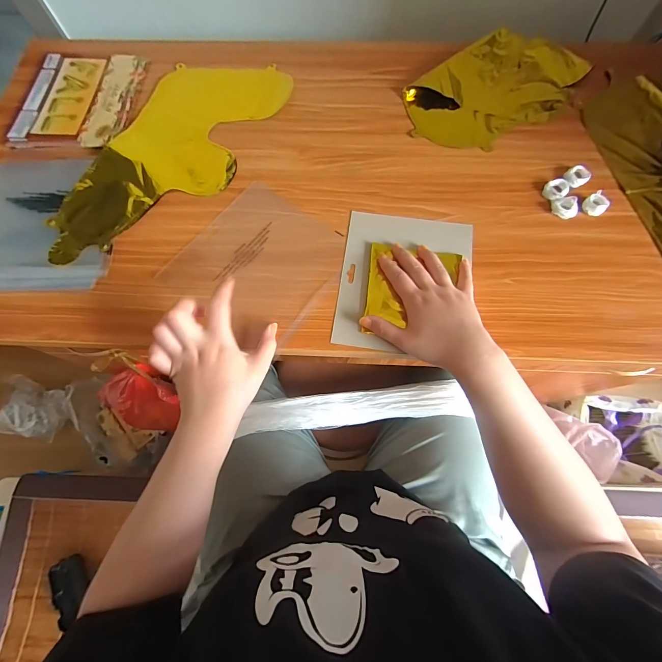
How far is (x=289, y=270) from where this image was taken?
42.4cm

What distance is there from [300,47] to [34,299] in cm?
59.6

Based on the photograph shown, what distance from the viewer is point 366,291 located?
0.41m

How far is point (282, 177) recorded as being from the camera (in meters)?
0.47

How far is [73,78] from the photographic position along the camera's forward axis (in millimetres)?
524

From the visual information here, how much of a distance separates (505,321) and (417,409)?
9.36 inches

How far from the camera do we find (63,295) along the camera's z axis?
410 millimetres

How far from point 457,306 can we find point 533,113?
0.39m

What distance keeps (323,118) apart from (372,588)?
595mm

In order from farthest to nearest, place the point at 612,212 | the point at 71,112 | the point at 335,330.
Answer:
the point at 71,112, the point at 612,212, the point at 335,330

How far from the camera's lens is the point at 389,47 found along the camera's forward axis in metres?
0.57

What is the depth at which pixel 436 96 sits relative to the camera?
20.16 inches

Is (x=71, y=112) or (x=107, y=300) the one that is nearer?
(x=107, y=300)

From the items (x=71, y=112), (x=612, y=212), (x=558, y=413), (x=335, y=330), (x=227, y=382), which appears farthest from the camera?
(x=558, y=413)

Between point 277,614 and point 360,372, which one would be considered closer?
point 277,614

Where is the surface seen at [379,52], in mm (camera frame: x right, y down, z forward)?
(84, -481, 564)

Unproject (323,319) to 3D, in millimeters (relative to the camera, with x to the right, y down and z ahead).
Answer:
(-9, -15, 402)

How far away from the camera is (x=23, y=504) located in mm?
621

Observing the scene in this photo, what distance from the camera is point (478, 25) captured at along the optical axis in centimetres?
69.9

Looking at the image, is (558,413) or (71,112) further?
(558,413)

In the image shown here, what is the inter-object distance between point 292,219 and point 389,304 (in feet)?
0.59

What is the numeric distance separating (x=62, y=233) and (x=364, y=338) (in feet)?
1.39

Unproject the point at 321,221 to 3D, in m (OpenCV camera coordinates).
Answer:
(-0.014, -0.150, 0.448)
